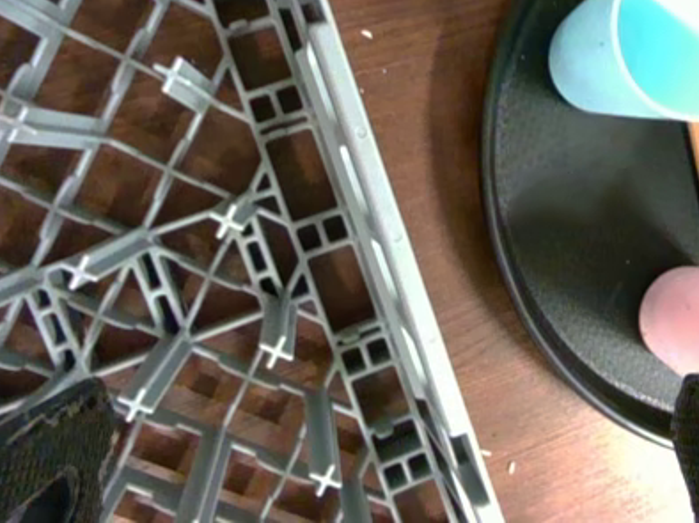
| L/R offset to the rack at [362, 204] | left: 14 millimetres |
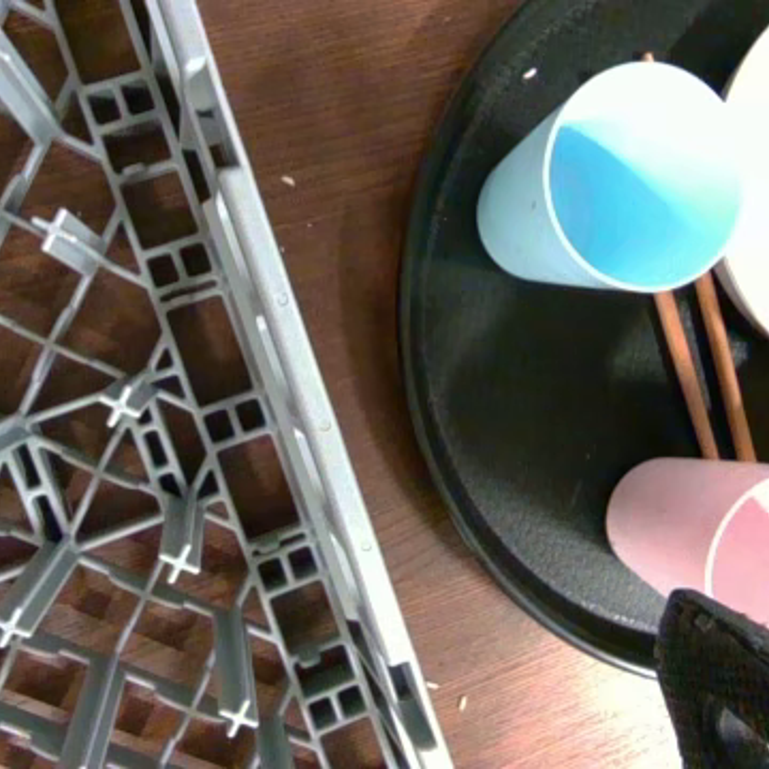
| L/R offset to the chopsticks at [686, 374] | right: 174 millimetres |
